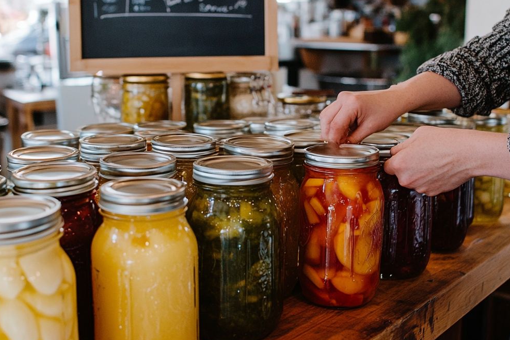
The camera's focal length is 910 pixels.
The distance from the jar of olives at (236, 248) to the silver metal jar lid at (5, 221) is 23.8 cm.
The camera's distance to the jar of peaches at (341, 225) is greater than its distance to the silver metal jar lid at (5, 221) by 21.0 cm.
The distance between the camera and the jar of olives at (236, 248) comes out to 86.5 cm.
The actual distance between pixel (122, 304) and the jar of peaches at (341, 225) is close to 25.4 cm.
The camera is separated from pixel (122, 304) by 80.9 cm.
